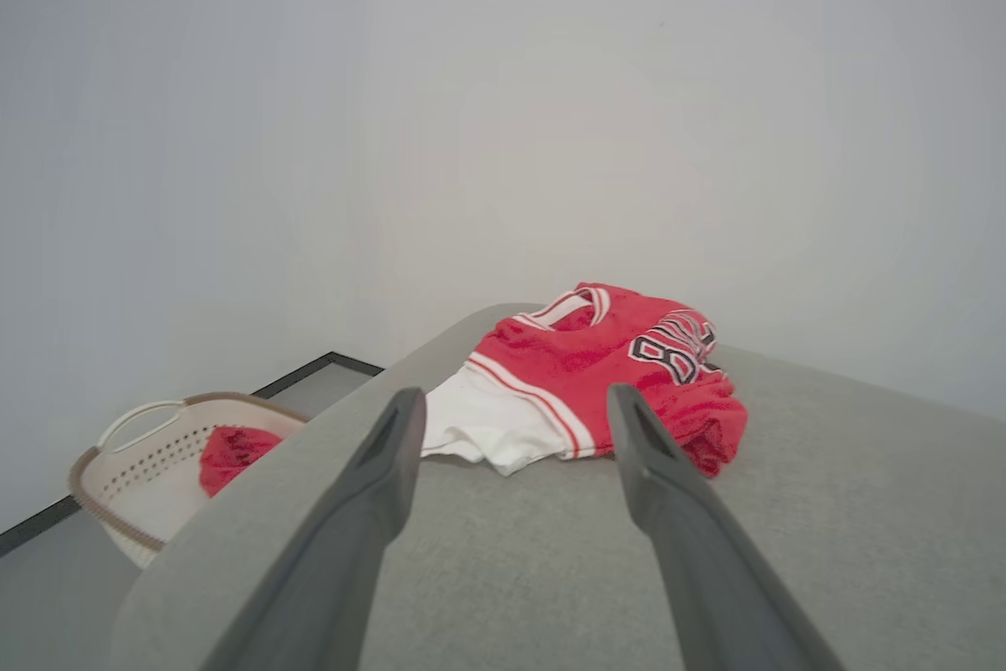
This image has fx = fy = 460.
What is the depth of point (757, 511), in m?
0.28
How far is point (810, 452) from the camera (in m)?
0.34
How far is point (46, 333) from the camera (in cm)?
58.7
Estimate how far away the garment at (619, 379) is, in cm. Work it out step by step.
Actual span ~ 22.6 cm
Opposite edges: (449, 378), (728, 380)
Span in the image = sqrt((728 - 449)**2 + (380 - 378)**2) = 279 px
Depth = focal length * actual span / span in the image = 460 * 22.6 / 279 = 37.3 cm
